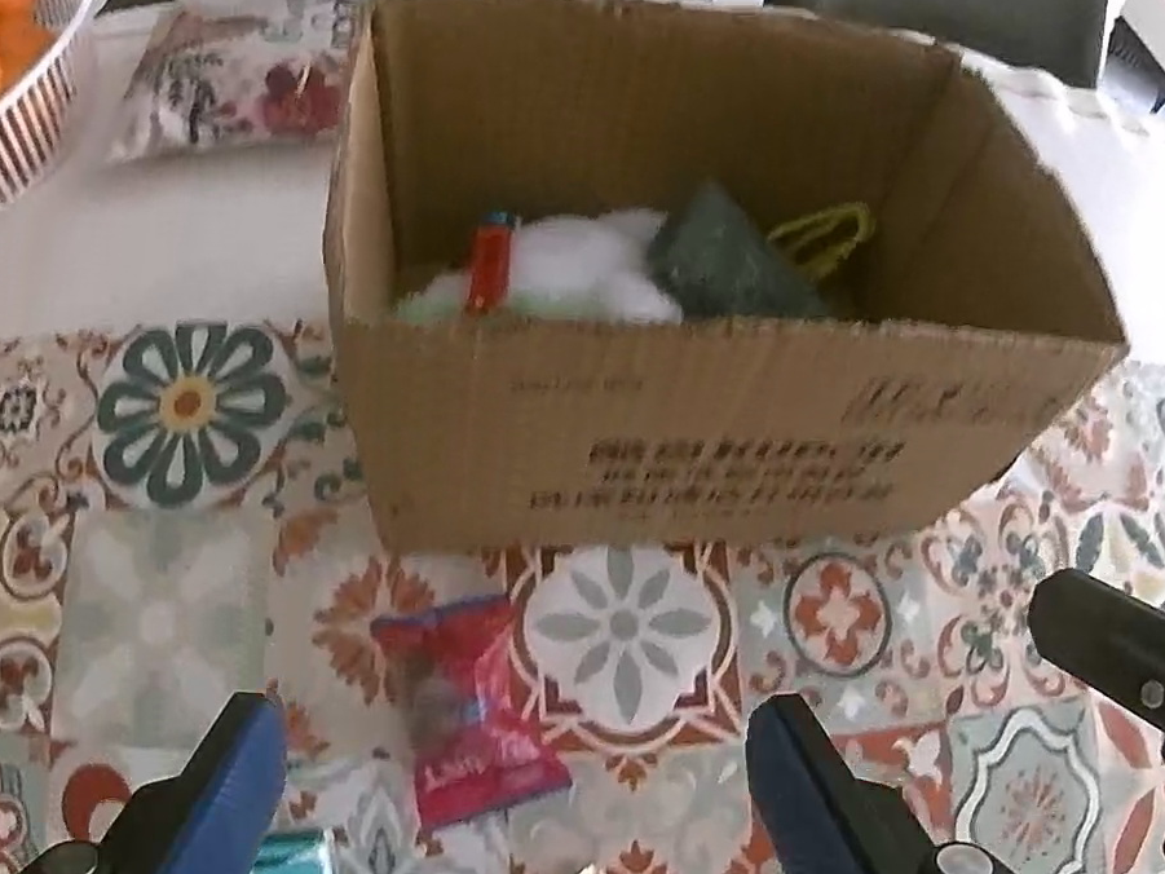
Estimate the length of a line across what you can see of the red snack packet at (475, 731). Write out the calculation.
Real span ≈ 7.6 cm
Opposite edges: (440, 607), (497, 810)
Span in pixels = √((497 - 440)² + (810 - 607)²) = 211 px
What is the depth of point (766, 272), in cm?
29.0
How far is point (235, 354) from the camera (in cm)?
34.6
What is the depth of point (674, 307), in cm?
27.7
